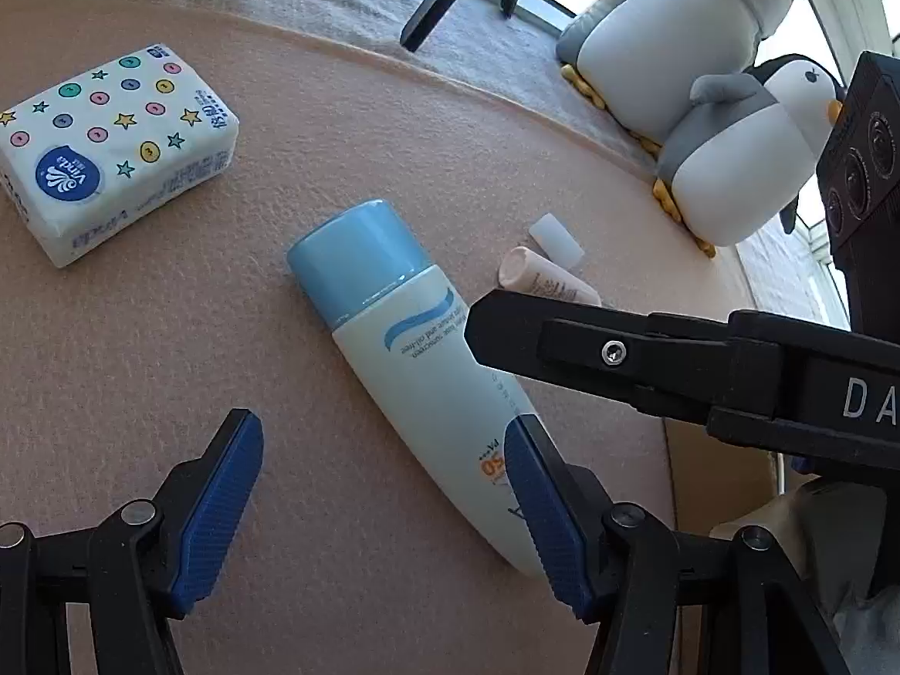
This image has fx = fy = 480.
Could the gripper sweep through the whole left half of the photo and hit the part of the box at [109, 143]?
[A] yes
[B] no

A

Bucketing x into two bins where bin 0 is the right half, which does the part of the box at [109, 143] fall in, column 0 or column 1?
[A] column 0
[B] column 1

B

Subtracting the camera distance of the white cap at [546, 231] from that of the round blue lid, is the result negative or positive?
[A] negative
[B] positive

A

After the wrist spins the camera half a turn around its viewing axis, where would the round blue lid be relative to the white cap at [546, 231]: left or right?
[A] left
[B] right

B

